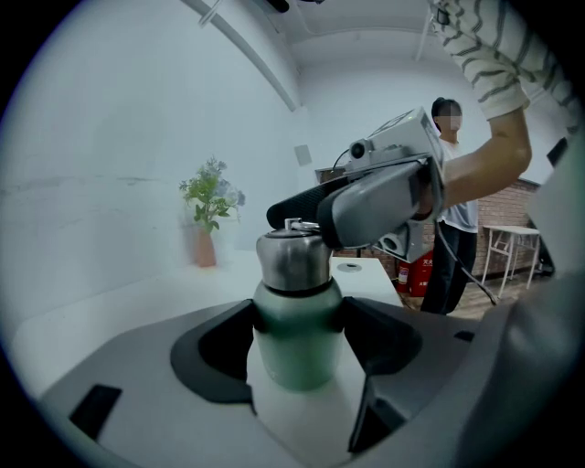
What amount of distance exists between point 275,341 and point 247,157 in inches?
31.92

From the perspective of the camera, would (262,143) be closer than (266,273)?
No

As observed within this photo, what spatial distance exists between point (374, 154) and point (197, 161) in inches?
22.32

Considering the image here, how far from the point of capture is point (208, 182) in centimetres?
32.6

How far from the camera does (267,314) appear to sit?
0.291 ft

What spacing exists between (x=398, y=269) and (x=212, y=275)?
1835 millimetres

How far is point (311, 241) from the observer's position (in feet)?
0.28

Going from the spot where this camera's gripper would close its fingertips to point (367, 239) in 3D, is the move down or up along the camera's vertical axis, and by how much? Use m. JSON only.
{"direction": "up", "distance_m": 0.050}

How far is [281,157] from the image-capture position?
1081mm

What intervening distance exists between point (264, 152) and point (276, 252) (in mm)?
957

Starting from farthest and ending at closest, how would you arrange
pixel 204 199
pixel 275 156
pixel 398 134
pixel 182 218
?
pixel 275 156
pixel 182 218
pixel 204 199
pixel 398 134

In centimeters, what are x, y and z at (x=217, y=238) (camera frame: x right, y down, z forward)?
(-31.8, 2.3, 52.5)

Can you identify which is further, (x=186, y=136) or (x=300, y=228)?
(x=186, y=136)

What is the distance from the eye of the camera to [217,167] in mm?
314

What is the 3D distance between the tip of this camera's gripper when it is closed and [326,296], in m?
0.03

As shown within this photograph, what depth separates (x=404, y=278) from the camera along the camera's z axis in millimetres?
1251

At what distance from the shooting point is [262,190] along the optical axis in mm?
836

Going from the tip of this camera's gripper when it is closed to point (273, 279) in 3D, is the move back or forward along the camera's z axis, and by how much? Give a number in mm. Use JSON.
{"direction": "back", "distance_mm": 22}

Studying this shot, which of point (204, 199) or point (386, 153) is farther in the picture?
point (204, 199)

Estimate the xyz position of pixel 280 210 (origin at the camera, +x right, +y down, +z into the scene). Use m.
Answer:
(-0.013, -0.020, 0.123)

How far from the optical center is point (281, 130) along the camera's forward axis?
1051 millimetres

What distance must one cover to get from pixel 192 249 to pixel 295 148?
1.35 meters

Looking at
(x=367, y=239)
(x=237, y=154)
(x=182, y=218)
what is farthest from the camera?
(x=237, y=154)

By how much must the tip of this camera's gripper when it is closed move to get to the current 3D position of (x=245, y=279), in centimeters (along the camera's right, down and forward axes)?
(-12.8, 6.1, 20.8)

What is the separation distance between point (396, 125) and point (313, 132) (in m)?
1.69

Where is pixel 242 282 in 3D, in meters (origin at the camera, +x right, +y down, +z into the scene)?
(-0.120, 0.117, 0.300)

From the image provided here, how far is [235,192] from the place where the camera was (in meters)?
0.32
